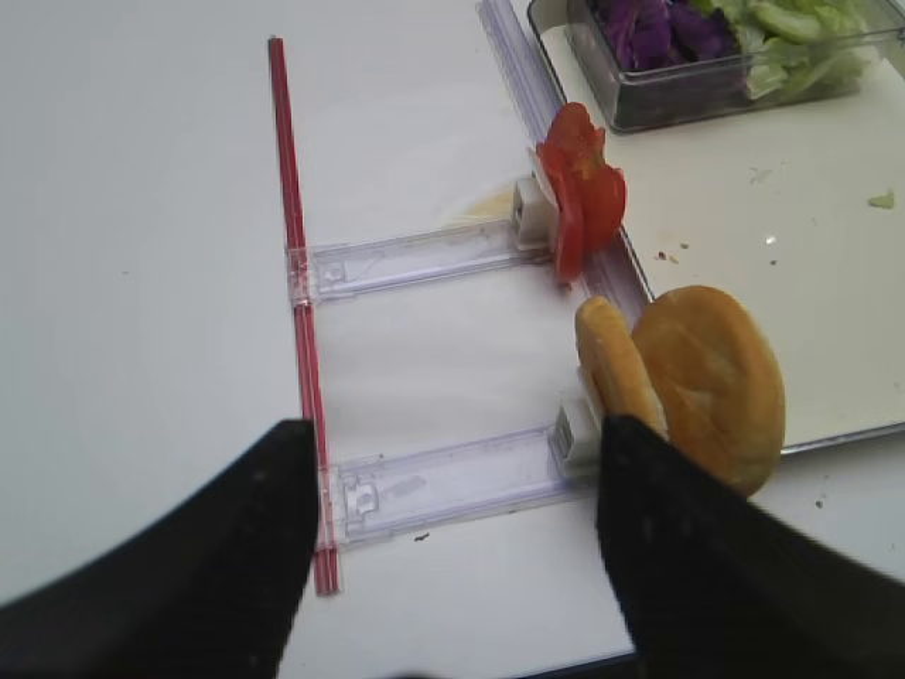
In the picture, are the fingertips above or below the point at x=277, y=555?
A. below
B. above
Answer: B.
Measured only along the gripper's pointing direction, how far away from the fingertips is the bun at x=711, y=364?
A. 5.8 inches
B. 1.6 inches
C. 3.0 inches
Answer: A.
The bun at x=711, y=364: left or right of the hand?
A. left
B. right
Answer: B.
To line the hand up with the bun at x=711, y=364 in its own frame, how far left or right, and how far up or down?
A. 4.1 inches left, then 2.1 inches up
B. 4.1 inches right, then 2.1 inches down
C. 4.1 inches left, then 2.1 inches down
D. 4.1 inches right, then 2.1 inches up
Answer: B.
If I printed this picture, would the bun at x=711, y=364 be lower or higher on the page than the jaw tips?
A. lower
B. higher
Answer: B.
